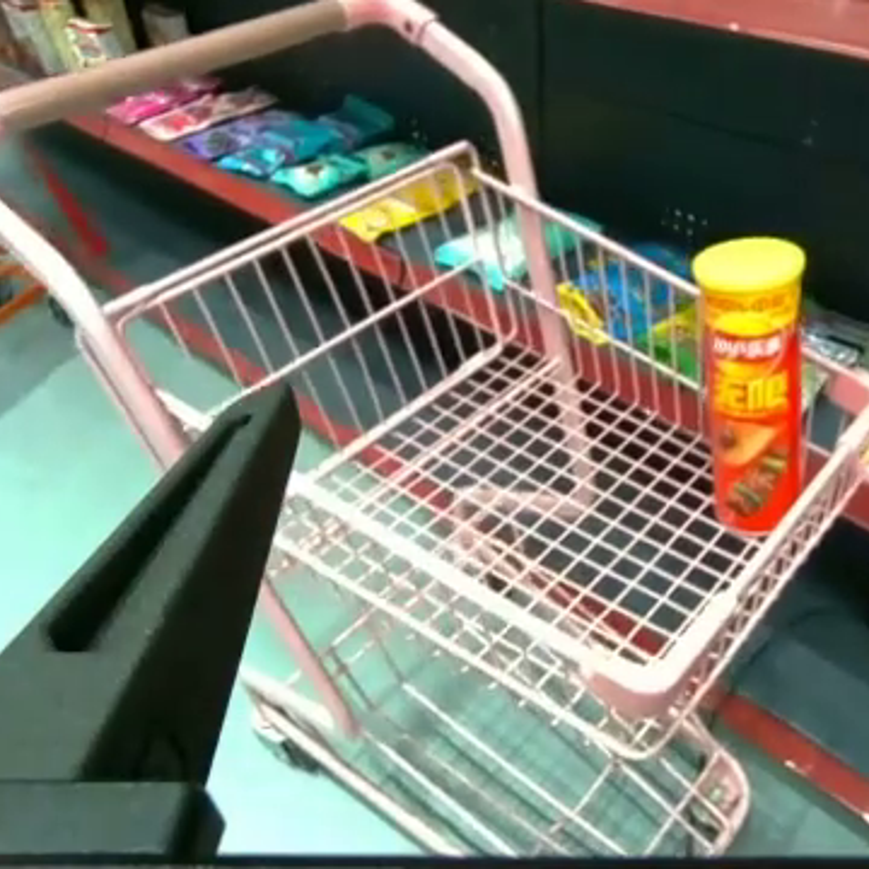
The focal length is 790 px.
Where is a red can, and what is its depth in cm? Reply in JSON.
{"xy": [749, 375], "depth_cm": 51.5}
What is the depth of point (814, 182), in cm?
94.5
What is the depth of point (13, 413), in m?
1.666
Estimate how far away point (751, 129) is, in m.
0.960
